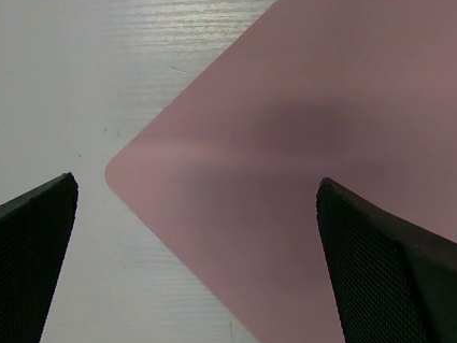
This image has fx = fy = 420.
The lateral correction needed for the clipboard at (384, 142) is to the right.
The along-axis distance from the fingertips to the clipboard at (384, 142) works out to 7.7 centimeters.
